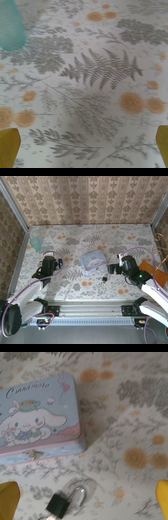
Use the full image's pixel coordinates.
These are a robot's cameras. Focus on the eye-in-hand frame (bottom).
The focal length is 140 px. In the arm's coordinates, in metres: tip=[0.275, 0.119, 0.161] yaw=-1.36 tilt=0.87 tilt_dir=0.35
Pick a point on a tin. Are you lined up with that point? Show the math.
Tin: pixel (25, 422)
Where the gripper would land if lowered straight down: (101, 492)
Error right in the picture ≈ -0.107 m
Error up in the picture ≈ 0.104 m
Picture right, in the arm's axes = (cos(yaw), sin(yaw)) = (cos(-1.36), sin(-1.36)) = (0.209, -0.978)
Picture up, in the arm's axes = (-sin(yaw), cos(yaw)) = (0.978, 0.209)
Move = error right × picture right + error up × picture up = -0.107 × (0.209, -0.978) + 0.104 × (0.978, 0.209) = (0.079, 0.126) m
Goal = tip + move = (0.275, 0.119) + (0.079, 0.126) = (0.354, 0.245) m
Distance to move = √(0.079² + 0.126²) = 0.149 m
Lined up (within 0.02 m)? 0.149 ≥ 0.02, so no
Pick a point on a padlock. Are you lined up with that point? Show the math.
Padlock: pixel (57, 506)
Where the gripper would land if lowered straight down: (101, 492)
Error right in the picture ≈ -0.072 m
Error up in the picture ≈ -0.019 m
Picture right, in the arm's axes = (cos(yaw), sin(yaw)) = (cos(-1.36), sin(-1.36)) = (0.209, -0.978)
Picture up, in the arm's axes = (-sin(yaw), cos(yaw)) = (0.978, 0.209)
Move = error right × picture right + error up × picture up = -0.072 × (0.209, -0.978) + (-0.019) × (0.978, 0.209) = (-0.034, 0.066) m
Goal = tip + move = (0.275, 0.119) + (-0.034, 0.066) = (0.241, 0.185) m
Distance to move = √((-0.034)² + 0.066²) = 0.074 m
Lined up (within 0.02 m)? 0.074 ≥ 0.02, so no
